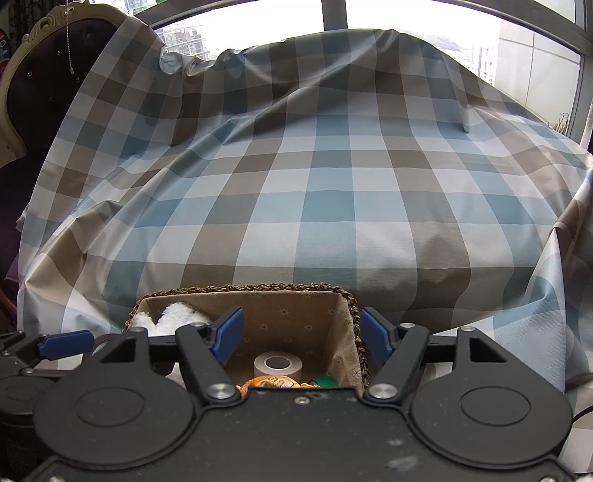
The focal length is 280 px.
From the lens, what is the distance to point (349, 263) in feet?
0.90

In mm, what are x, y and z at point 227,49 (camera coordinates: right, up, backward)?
(-186, 483, -543)

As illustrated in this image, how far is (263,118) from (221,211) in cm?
26.2

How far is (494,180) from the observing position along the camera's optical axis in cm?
34.1

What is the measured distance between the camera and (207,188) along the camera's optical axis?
0.40 m

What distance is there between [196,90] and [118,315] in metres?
0.52

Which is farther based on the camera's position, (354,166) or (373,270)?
(354,166)

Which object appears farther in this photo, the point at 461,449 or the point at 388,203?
the point at 388,203

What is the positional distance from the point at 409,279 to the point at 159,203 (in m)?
0.36

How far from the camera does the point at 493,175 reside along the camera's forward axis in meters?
0.35

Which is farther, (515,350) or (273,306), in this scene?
(273,306)

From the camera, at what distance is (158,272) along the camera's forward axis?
29.2 centimetres

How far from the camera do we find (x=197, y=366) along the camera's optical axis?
0.07 metres

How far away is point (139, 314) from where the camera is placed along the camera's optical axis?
0.21 meters

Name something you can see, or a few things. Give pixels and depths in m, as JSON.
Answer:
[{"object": "dark core", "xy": [279, 365], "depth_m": 0.262}]

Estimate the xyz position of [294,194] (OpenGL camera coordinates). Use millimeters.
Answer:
(-10, 66, -358)

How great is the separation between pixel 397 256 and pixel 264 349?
178mm

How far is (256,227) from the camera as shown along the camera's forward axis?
319 mm
